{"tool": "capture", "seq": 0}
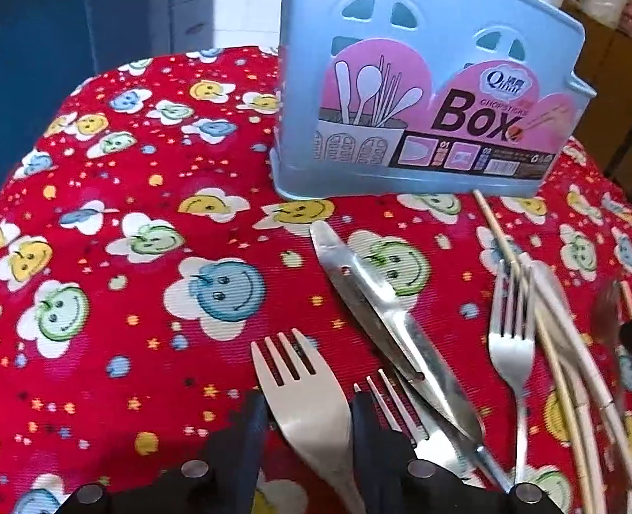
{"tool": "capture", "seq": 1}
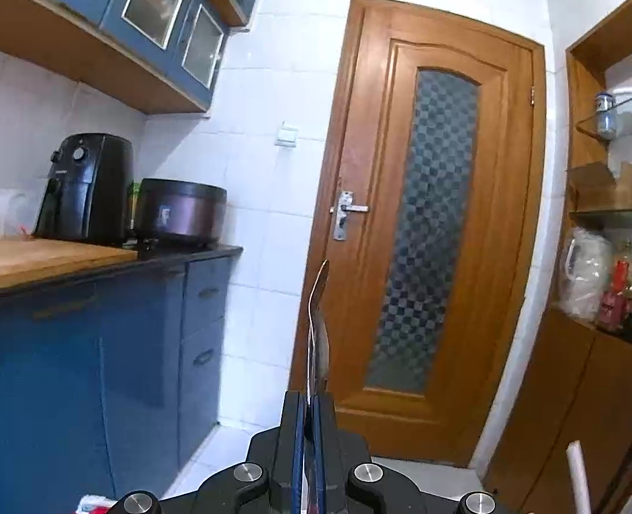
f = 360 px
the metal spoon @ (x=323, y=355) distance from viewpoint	12 cm
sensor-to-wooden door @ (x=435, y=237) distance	128 cm
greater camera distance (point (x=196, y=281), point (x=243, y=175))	point (x=243, y=175)
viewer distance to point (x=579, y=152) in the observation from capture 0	32 cm
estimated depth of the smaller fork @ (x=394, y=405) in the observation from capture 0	12 cm
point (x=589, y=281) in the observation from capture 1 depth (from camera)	93 cm
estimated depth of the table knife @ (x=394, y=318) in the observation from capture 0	14 cm
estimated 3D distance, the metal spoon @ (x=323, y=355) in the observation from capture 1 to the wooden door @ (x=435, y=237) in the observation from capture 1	125 cm
